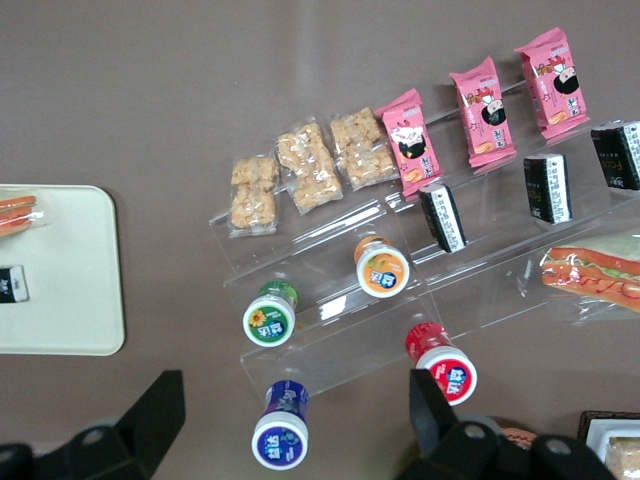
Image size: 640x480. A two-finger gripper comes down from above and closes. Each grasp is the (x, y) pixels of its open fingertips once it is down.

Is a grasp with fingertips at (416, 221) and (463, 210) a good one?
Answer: Yes

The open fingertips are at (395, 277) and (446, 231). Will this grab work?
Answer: No

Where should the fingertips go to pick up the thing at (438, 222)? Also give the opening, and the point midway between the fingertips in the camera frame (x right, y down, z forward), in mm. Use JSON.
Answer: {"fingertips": [[419, 223], [460, 209]], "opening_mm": 50, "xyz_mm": [136, -28, 454]}

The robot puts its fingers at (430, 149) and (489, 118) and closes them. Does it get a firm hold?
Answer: No

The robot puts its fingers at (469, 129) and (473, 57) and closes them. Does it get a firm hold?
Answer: No

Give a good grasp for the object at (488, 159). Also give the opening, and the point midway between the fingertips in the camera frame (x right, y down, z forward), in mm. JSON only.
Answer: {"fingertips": [[445, 131], [508, 106]], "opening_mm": 87, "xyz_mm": [202, -161, 507]}

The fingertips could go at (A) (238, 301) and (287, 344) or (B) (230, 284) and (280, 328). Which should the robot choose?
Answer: A

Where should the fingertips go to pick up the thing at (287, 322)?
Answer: [[242, 300], [302, 326]]

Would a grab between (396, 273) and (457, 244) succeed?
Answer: No

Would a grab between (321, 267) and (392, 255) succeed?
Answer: No

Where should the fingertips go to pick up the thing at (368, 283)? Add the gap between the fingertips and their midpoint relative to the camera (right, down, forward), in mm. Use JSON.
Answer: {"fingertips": [[350, 280], [410, 251]], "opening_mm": 76, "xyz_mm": [63, 29, 439]}

